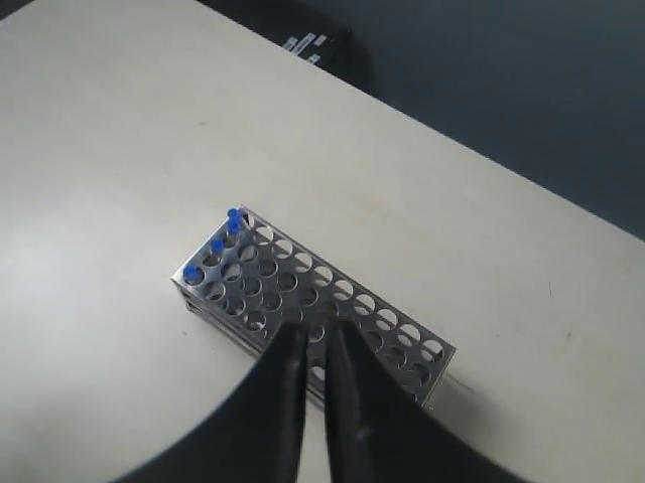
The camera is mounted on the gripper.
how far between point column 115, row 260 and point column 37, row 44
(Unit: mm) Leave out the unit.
417
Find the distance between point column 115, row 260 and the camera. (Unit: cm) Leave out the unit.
60.0
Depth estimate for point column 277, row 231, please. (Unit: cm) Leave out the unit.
53.0
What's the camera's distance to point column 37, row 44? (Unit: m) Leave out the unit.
0.780
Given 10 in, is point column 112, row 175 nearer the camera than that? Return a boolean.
False
